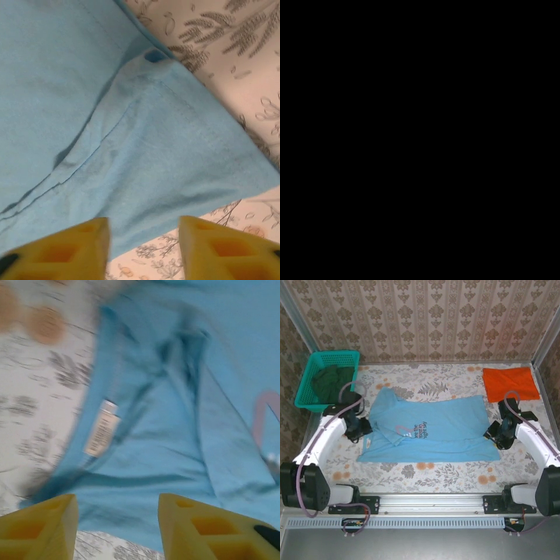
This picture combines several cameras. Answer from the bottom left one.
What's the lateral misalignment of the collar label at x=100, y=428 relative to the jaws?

1.4 centimetres to the left

